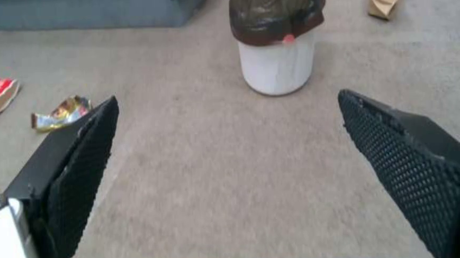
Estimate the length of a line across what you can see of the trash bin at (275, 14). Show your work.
Real size ≈ 21.6 cm
Edge pixels: (230, 20), (322, 9)
Size in pixels = √((322 − 230)² + (20 − 9)²) = 93 px
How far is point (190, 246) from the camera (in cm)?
48.3
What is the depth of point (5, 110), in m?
0.91
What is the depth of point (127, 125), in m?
0.73
